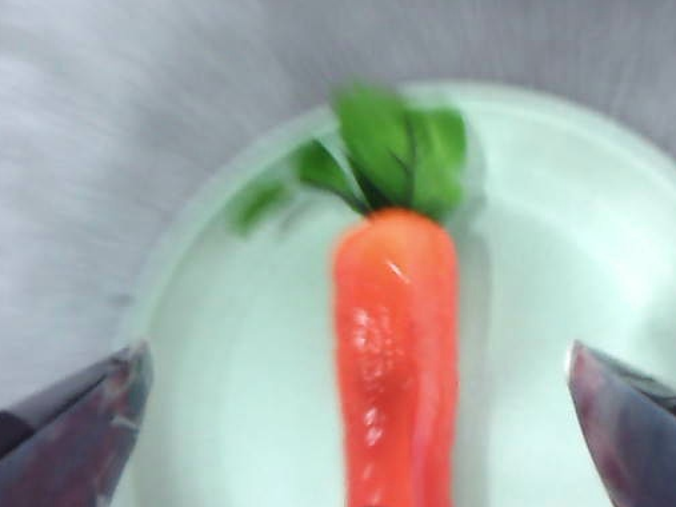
Compute the distance along the gripper's forward axis from the finger tips to the plate at (595, 270). Answer in cm. -> 5.8
How far ahead along the tool axis is the carrot at (392, 348) from the TCP (cm)? -> 3.0
Which direction and how far sideways to align the fingertips with the carrot at (392, 348) (cm)? Count right as positive. -> 0.8
